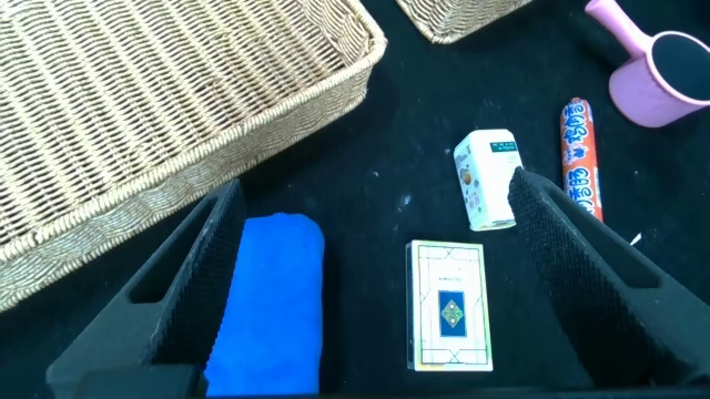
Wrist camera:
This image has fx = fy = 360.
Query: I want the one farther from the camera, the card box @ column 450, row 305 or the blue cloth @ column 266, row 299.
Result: Looks like the card box.
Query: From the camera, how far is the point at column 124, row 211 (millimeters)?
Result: Its depth is about 229 millimeters.
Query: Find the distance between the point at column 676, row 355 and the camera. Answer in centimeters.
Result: Looks like 6.2 centimeters.
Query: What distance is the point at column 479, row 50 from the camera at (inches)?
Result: About 15.0 inches from the camera.
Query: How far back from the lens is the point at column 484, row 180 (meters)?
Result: The depth is 0.285 meters.
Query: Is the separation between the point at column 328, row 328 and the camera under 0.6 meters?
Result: yes
